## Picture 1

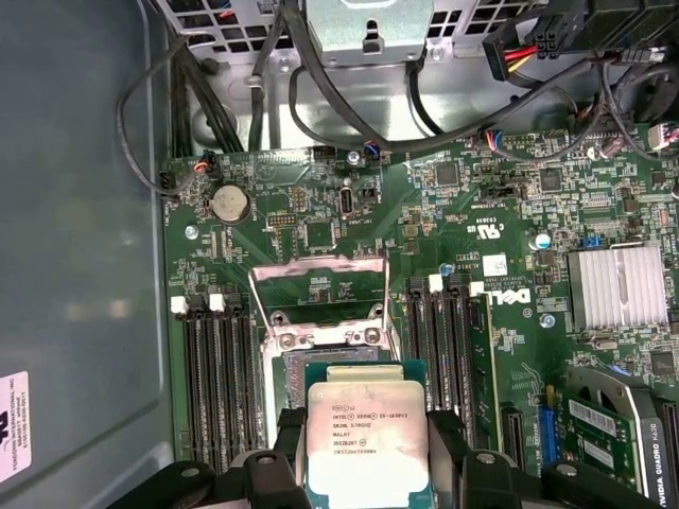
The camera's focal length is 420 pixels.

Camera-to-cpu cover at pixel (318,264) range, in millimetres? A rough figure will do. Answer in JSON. {"result_mm": 233}
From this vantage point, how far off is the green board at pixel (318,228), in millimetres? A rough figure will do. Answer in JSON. {"result_mm": 236}
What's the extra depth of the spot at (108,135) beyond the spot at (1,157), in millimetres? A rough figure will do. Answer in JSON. {"result_mm": 63}
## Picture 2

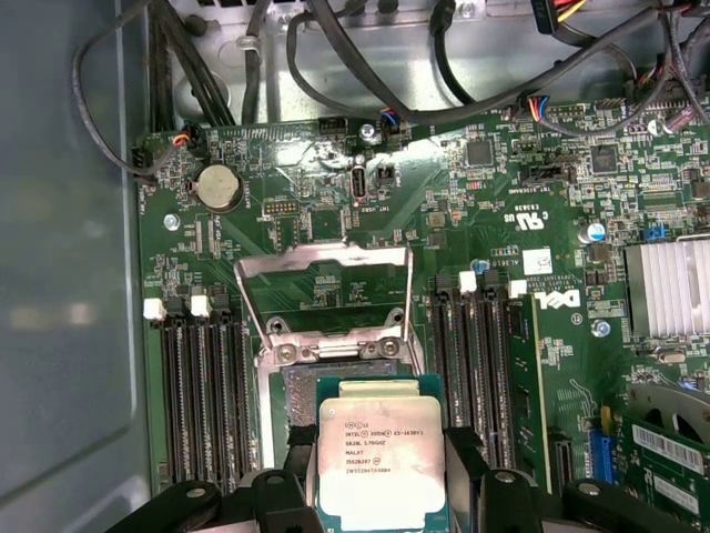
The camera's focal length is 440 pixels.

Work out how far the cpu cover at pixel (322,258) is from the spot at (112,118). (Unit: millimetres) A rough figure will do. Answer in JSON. {"result_mm": 112}
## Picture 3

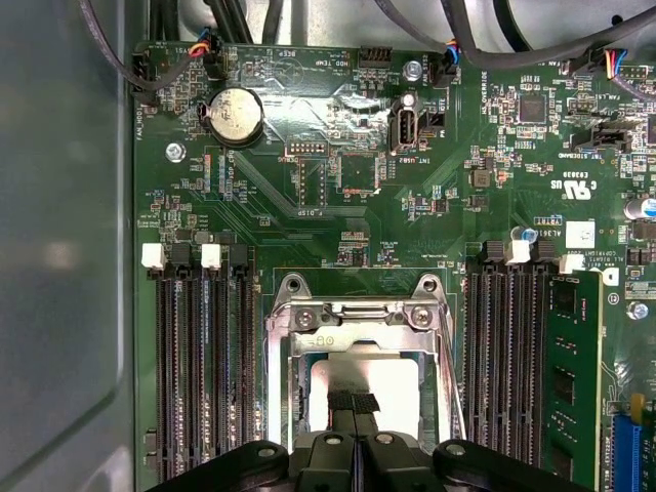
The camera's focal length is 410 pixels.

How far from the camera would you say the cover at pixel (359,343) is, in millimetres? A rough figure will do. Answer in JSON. {"result_mm": 160}
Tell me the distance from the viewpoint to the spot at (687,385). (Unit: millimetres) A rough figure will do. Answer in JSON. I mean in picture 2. {"result_mm": 198}
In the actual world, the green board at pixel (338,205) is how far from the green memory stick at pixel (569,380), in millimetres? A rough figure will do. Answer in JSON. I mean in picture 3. {"result_mm": 111}
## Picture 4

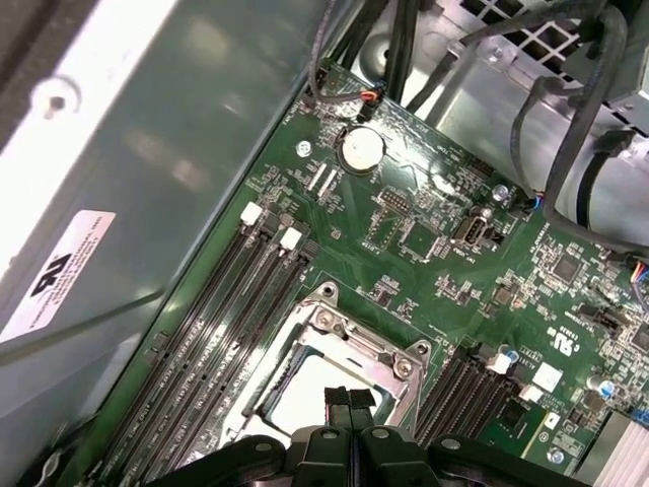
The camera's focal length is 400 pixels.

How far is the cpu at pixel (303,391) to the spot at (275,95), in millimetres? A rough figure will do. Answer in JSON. {"result_mm": 134}
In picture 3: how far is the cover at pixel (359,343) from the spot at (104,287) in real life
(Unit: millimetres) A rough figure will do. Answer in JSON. {"result_mm": 96}
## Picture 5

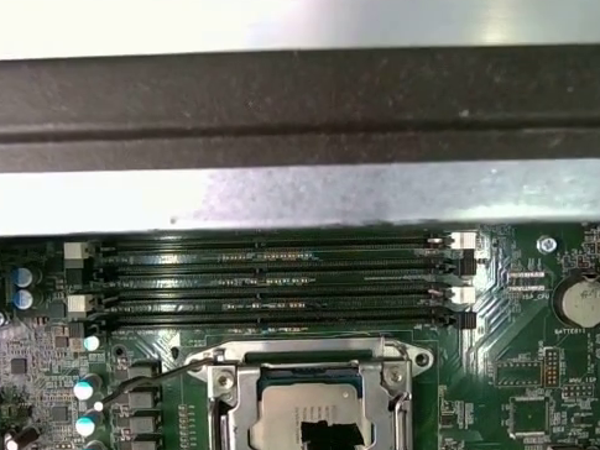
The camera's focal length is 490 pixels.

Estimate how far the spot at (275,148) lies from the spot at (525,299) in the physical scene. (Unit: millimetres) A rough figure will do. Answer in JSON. {"result_mm": 181}
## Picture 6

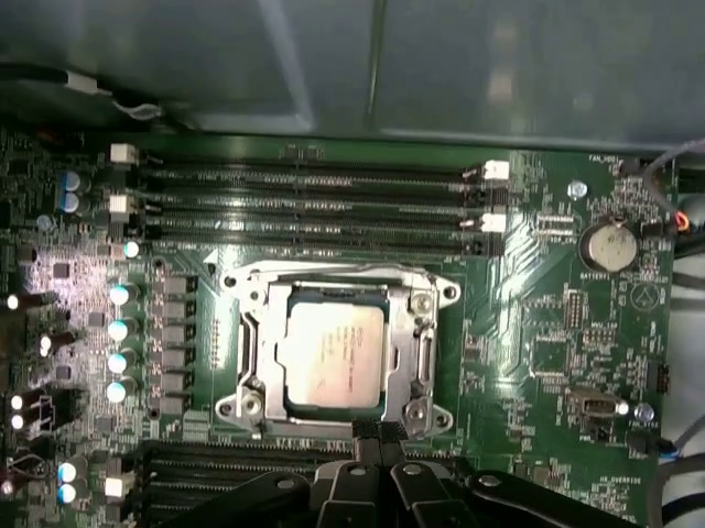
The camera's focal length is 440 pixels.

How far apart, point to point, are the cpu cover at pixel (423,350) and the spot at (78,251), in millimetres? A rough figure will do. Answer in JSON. {"result_mm": 154}
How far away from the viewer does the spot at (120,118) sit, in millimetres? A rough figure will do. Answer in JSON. {"result_mm": 175}
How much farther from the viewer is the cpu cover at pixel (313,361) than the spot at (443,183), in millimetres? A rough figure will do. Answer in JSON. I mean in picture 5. {"result_mm": 146}
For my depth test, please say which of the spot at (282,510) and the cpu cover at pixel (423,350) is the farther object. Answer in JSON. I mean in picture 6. {"result": "cpu cover at pixel (423,350)"}
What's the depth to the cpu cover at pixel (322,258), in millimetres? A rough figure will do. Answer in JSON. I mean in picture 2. {"result_mm": 203}
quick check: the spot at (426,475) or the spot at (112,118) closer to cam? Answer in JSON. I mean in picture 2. {"result": "spot at (426,475)"}
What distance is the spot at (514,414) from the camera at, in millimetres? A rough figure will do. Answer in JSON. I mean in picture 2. {"result_mm": 194}
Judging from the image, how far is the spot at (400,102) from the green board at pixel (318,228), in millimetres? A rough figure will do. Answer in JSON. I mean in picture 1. {"result_mm": 93}
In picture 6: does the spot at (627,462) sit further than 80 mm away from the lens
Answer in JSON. {"result": true}
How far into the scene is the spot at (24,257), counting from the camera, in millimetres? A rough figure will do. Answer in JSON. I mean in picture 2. {"result_mm": 138}
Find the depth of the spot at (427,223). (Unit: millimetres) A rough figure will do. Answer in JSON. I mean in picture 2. {"result_mm": 204}
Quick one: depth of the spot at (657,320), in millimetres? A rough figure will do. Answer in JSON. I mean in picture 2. {"result_mm": 190}
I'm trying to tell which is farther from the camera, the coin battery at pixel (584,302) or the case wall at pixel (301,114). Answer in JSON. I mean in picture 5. {"result": "coin battery"}
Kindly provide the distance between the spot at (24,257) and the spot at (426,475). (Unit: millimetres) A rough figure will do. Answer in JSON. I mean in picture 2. {"result_mm": 143}
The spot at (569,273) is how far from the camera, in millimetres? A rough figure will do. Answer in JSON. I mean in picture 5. {"result_mm": 201}
